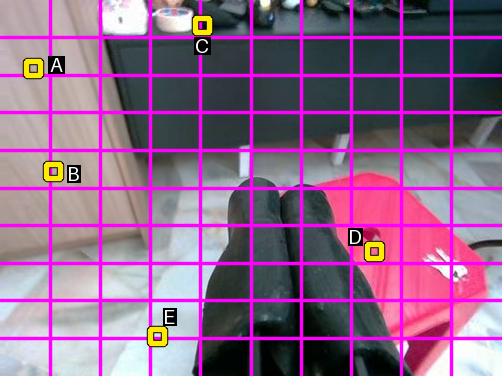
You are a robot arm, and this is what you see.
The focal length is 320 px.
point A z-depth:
56.2 centimetres
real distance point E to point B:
46.7 centimetres
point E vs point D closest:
point D
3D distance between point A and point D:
64.9 centimetres
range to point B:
71.4 centimetres
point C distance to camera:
82.0 centimetres
